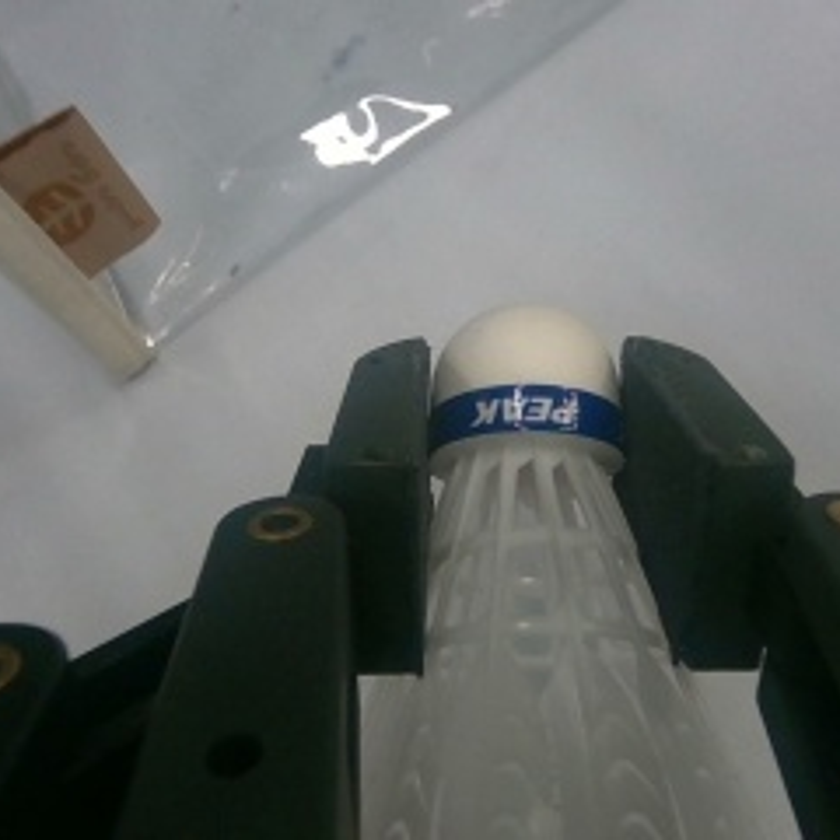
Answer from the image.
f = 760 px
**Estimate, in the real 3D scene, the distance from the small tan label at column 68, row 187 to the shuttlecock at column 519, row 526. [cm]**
9.7

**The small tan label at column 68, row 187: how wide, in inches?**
0.7

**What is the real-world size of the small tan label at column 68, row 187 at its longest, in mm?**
27

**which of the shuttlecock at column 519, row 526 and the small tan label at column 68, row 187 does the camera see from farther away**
small tan label

